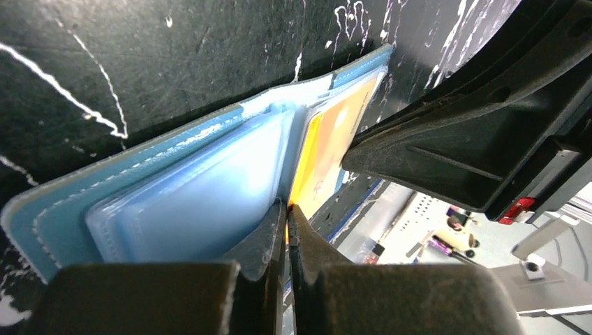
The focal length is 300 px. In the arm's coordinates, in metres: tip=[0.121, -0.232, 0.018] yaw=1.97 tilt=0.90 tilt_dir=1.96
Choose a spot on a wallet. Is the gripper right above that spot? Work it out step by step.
Wallet: at (165, 204)
Going straight down, the gripper lands at: (278, 201)
Error right in the image ≈ -0.049 m
Error up in the image ≈ 0.060 m
Image right, in the arm's axes = (cos(yaw), sin(yaw)) = (cos(1.97), sin(1.97)) = (-0.389, 0.921)
Image up, in the arm's axes = (-sin(yaw), cos(yaw)) = (-0.921, -0.389)
Move = error right × image right + error up × image up = -0.049 × (-0.389, 0.921) + 0.060 × (-0.921, -0.389) = (-0.036, -0.068) m
New position = tip + move = (0.121, -0.232) + (-0.036, -0.068) = (0.085, -0.300) m
Length of the move = √((-0.036)² + (-0.068)²) = 0.077 m
Lined up (within 0.02 m)? 0.077 ≥ 0.02, so no
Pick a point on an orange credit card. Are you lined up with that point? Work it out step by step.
Orange credit card: at (334, 123)
Going straight down, the gripper lands at: (278, 201)
Error right in the image ≈ 0.030 m
Error up in the image ≈ 0.035 m
Image right, in the arm's axes = (cos(yaw), sin(yaw)) = (cos(1.97), sin(1.97)) = (-0.389, 0.921)
Image up, in the arm's axes = (-sin(yaw), cos(yaw)) = (-0.921, -0.389)
Move = error right × image right + error up × image up = 0.030 × (-0.389, 0.921) + 0.035 × (-0.921, -0.389) = (-0.044, 0.014) m
New position = tip + move = (0.121, -0.232) + (-0.044, 0.014) = (0.077, -0.218) m
Length of the move = √((-0.044)² + 0.014²) = 0.046 m
Lined up (within 0.02 m)? 0.046 ≥ 0.02, so no
